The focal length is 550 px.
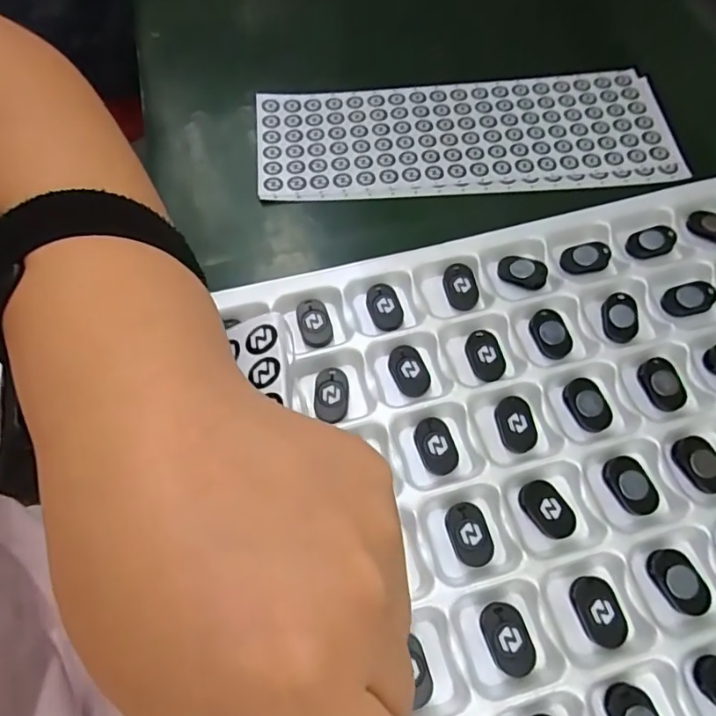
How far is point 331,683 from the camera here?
0.103 m

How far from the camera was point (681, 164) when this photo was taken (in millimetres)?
394

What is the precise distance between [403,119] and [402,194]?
2.99 inches

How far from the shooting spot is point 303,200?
38.9cm

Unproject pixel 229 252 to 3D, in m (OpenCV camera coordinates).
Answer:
(-0.086, -0.071, 0.366)

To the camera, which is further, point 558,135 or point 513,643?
point 558,135

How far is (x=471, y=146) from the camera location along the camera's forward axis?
1.341 ft

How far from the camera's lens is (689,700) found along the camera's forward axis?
22.5cm

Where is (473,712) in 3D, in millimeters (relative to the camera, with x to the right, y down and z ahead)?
(47, 143, 222)

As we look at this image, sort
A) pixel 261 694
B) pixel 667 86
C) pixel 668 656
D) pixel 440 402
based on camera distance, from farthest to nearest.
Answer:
pixel 667 86 → pixel 440 402 → pixel 668 656 → pixel 261 694

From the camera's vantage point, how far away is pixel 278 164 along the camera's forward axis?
1.322 ft

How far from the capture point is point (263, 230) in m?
0.375

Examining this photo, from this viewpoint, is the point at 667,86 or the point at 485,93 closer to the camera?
the point at 485,93

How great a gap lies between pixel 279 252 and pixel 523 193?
0.178m

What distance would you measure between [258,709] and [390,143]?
0.386 m

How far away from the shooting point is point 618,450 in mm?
276

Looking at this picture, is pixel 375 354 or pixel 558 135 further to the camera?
pixel 558 135

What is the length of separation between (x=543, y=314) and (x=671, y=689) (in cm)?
18.3

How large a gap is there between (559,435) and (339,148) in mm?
263

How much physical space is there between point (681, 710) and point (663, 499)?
3.45 inches

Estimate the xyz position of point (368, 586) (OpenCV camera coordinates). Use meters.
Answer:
(0.002, 0.049, 0.118)

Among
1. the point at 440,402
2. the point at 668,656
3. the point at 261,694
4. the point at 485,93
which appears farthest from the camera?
the point at 485,93

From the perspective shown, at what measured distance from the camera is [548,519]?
261 millimetres
